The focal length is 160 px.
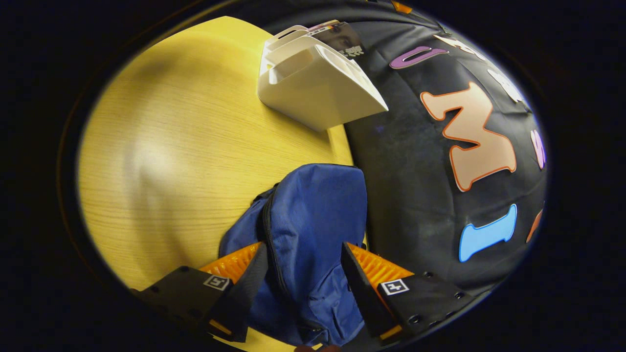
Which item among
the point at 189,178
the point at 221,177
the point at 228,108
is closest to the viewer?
the point at 189,178

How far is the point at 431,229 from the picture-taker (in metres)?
0.363

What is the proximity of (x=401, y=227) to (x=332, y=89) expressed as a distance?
0.478 metres

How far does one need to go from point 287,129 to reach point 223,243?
0.241m

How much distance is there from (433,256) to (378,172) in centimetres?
39.1

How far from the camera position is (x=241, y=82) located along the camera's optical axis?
7.65 inches

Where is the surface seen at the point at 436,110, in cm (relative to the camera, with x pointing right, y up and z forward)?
(41.2, 26.7, 35.3)

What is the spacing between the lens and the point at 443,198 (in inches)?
13.77

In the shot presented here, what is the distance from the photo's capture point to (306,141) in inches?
12.80

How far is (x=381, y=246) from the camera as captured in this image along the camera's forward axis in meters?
0.471

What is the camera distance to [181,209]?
10.1cm

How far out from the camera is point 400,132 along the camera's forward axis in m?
0.458

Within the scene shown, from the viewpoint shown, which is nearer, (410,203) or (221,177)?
(221,177)

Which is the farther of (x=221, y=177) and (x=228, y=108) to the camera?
(x=228, y=108)

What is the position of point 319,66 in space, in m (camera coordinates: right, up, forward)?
(0.007, 0.177, 0.161)

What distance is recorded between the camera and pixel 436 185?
37.0cm

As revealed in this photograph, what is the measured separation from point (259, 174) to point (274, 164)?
0.120 feet

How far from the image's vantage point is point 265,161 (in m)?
0.211

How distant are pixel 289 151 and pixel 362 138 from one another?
0.396 metres

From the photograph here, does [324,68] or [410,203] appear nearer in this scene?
[324,68]

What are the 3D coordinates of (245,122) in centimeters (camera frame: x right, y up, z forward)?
(-9.7, 9.4, 19.5)

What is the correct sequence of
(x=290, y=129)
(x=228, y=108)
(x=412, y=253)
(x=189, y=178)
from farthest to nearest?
(x=412, y=253) → (x=290, y=129) → (x=228, y=108) → (x=189, y=178)

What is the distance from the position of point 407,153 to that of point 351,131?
0.253 metres
